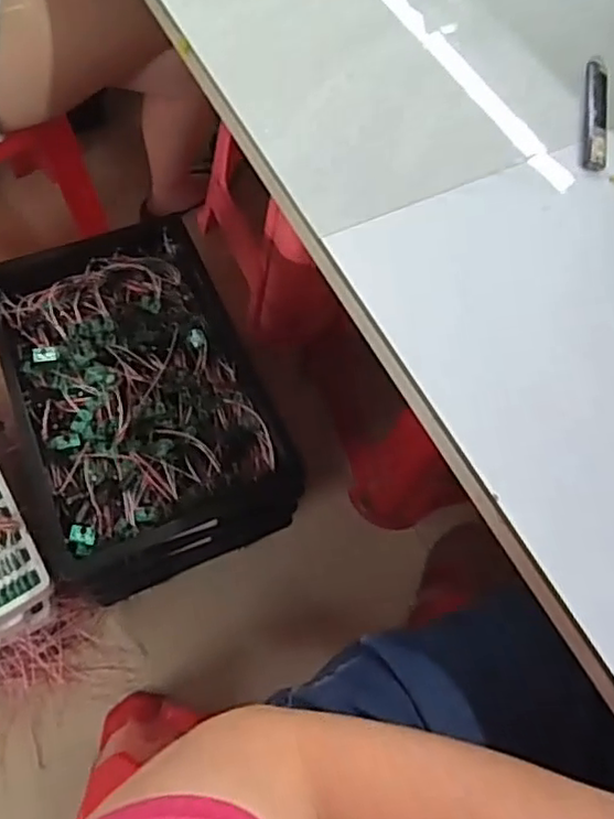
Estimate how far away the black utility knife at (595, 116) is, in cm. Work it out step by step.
Opposite edges: (596, 58), (592, 173)
Real span across the view ≈ 9.2 cm
Apparent span = √((596 − 592)² + (173 − 58)²) = 115 px
Focal length ≈ 670 px
Depth = focal length × real span / apparent span = 670 × 9.2 / 115 = 53.6 cm
